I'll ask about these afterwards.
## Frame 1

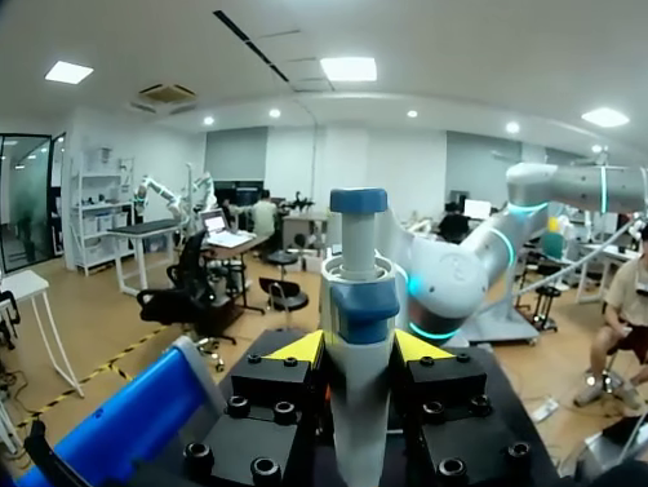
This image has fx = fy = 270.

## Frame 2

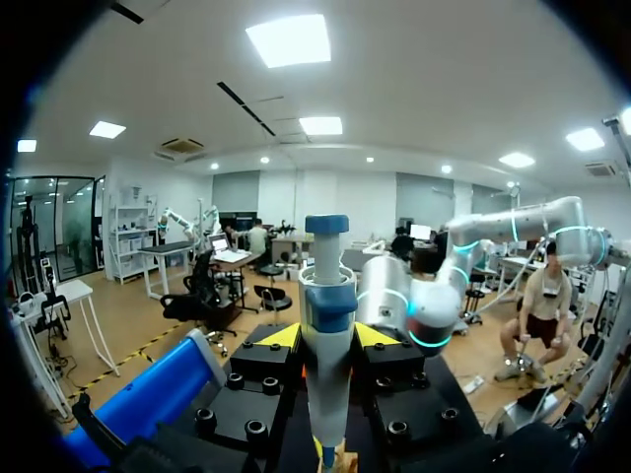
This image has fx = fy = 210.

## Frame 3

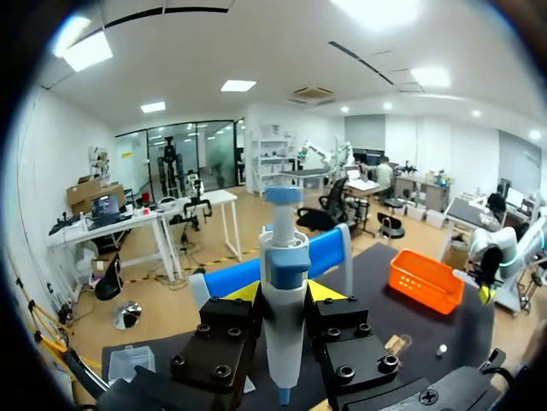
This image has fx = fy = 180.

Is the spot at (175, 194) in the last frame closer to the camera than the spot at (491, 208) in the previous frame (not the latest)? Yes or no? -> yes
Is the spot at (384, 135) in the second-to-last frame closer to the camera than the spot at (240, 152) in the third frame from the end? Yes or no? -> yes
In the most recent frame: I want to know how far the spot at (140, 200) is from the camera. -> about 382cm
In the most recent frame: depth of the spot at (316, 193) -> about 470cm
